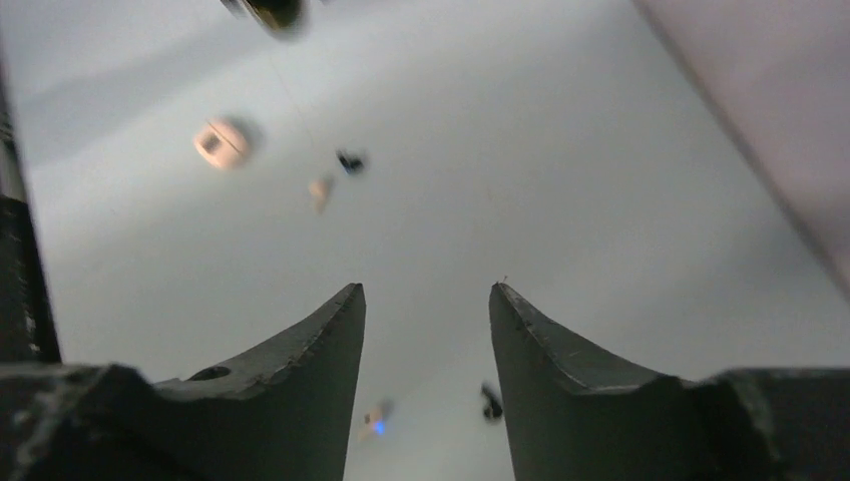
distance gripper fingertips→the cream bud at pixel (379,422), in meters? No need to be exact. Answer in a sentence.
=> The distance from the fingertips to the cream bud at pixel (379,422) is 0.28 m.
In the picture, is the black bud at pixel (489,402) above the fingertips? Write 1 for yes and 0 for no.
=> 0.
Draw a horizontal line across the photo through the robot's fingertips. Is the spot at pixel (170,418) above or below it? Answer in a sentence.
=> In the photo, the spot at pixel (170,418) is below the robot's fingertips.
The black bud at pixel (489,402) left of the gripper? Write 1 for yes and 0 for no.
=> 0
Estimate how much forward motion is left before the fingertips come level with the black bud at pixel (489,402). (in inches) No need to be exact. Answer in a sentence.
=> The remaining forward travel before the fingers are even with the black bud at pixel (489,402) is 2 in.
